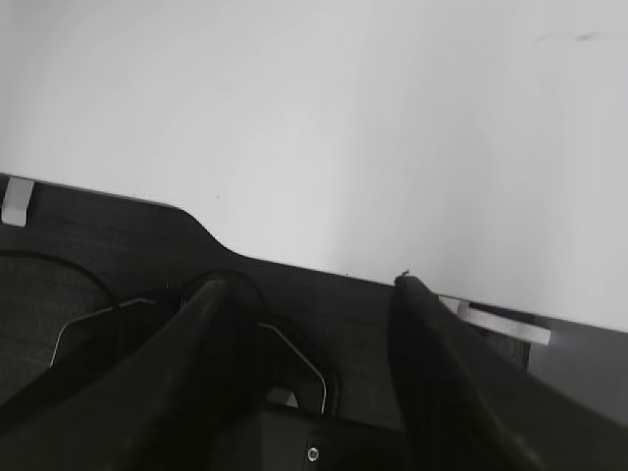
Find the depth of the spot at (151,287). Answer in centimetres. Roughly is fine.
99 cm

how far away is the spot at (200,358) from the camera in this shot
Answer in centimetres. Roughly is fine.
9 cm

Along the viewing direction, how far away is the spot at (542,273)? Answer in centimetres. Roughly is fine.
29 cm

